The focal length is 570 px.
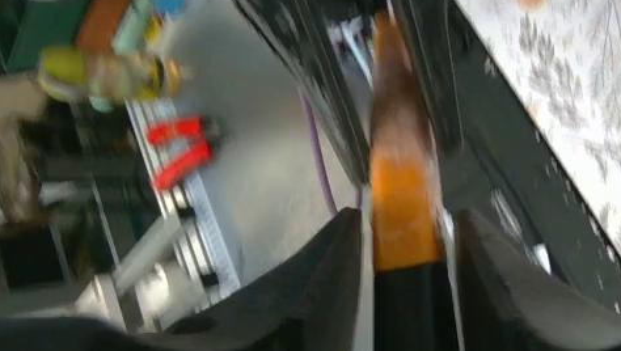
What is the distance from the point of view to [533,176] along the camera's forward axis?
1.526 feet

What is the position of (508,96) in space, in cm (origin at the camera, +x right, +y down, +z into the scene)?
(17.6, -7.0, 48.0)

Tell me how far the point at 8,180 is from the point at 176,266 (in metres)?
1.273

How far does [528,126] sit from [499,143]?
32 mm

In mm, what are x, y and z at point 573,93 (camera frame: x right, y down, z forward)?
(216, -67, 436)

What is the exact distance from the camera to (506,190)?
486 mm

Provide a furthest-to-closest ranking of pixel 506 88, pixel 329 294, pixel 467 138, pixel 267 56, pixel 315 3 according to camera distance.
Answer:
pixel 267 56, pixel 467 138, pixel 506 88, pixel 315 3, pixel 329 294

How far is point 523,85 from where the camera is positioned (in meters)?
0.469

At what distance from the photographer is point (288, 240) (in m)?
0.713

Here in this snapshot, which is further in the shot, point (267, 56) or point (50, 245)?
point (50, 245)

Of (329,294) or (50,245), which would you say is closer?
(329,294)

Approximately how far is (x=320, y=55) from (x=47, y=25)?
0.988m

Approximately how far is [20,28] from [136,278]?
1.462 ft

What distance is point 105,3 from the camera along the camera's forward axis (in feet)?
3.146

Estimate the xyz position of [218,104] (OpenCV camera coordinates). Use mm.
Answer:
(-124, -100, 819)

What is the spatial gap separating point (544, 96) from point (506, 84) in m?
0.039

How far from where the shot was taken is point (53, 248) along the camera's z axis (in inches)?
107.97

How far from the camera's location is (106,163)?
7.648 feet

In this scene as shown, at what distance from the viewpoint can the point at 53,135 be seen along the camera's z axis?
7.246ft

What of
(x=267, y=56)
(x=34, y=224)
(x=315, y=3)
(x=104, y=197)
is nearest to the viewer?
(x=315, y=3)

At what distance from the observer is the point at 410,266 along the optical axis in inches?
4.89

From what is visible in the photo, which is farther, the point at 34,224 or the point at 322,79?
the point at 34,224
